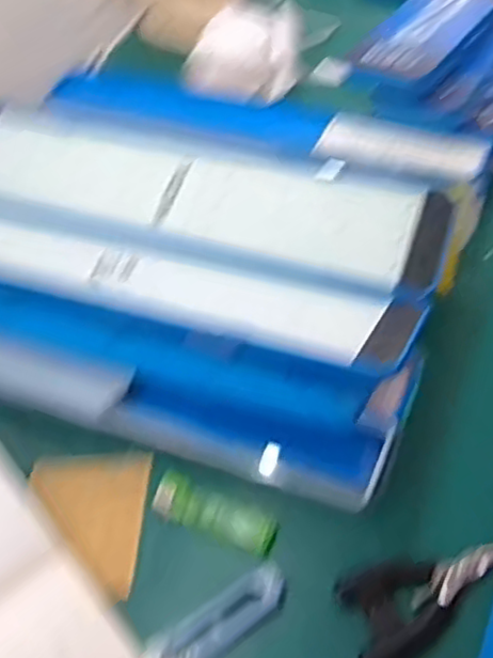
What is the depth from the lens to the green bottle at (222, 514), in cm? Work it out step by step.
Edge pixels: (155, 488), (274, 541)
Real size across the line of sight ≈ 7.9 cm
Size in the image = √((274 − 155)² + (541 − 488)²) = 130 px
Focal length ≈ 710 px
Depth = focal length × real size ÷ size in the image = 710 × 7.9 ÷ 130 = 43.1 cm
